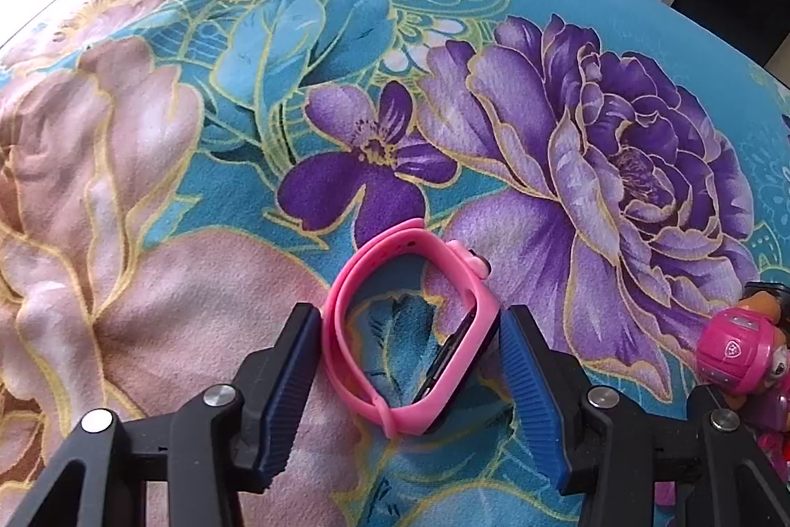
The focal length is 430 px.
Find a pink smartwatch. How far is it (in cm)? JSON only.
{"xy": [461, 267], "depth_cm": 13.7}
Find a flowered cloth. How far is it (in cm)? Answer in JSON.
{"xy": [325, 64], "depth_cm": 18.1}
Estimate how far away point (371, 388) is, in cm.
11.3
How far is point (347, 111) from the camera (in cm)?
16.8
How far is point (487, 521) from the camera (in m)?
0.101
